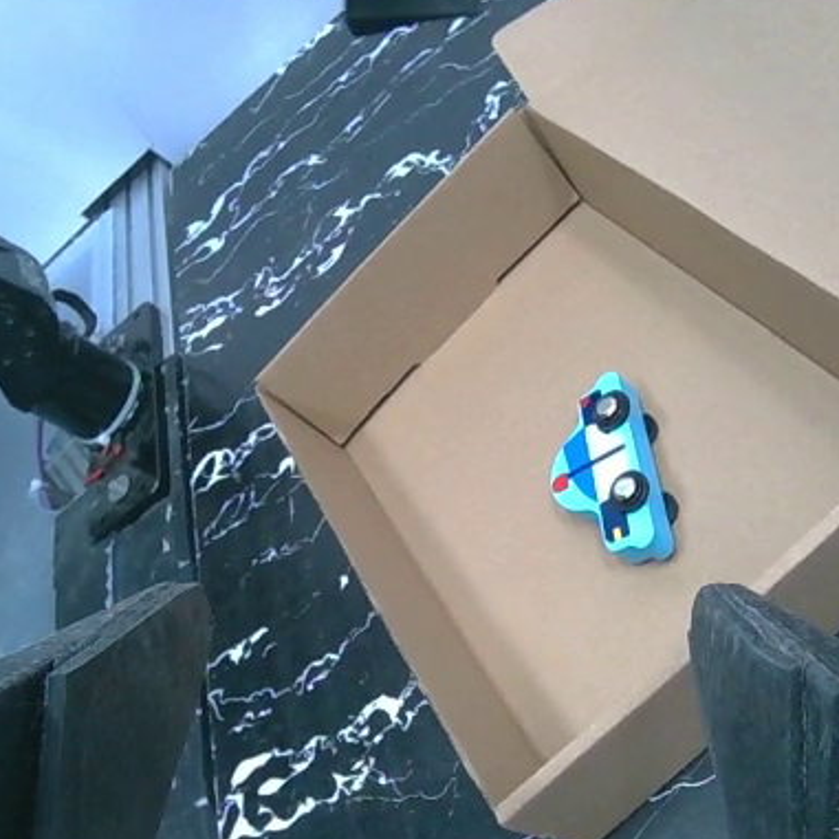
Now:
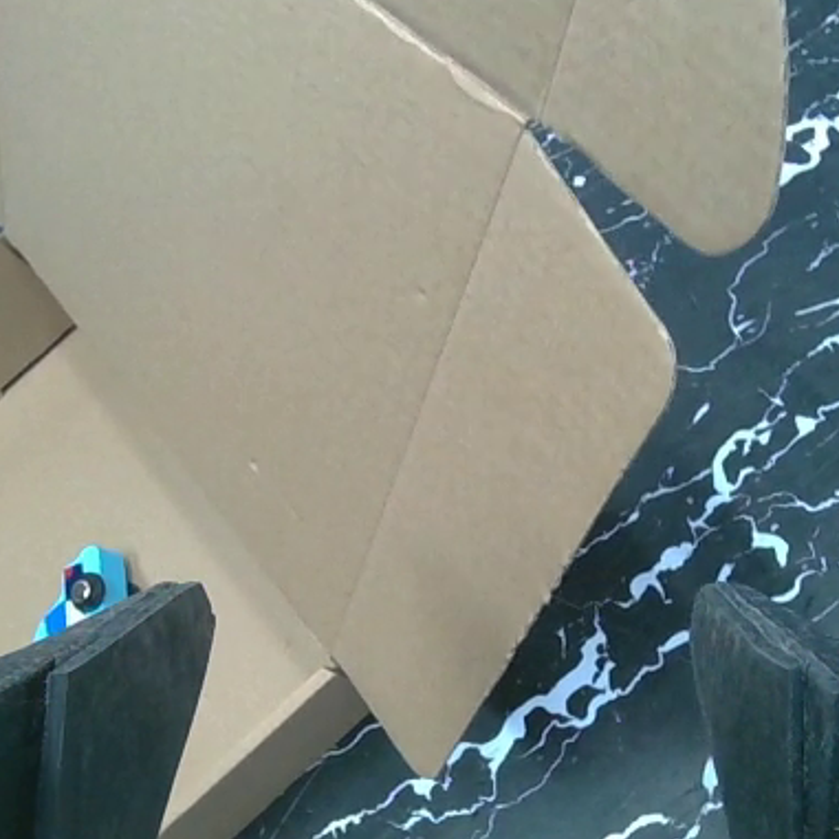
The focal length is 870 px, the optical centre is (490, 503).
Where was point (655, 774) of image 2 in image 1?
out of view
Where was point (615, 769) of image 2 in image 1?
out of view
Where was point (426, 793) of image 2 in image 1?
out of view
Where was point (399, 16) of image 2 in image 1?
out of view
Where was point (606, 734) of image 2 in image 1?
out of view
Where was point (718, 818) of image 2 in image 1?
out of view
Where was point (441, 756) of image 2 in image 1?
out of view
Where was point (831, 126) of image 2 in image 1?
out of view
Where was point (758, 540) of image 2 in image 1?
out of view
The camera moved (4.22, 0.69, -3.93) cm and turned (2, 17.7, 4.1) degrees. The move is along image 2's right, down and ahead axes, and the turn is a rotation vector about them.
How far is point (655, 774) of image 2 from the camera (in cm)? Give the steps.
Same point in image 1: out of view, so can't triangulate
Depth ~ 29.4 cm
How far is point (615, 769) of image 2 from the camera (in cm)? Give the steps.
Same point in image 1: out of view, so can't triangulate
Depth ~ 29.8 cm
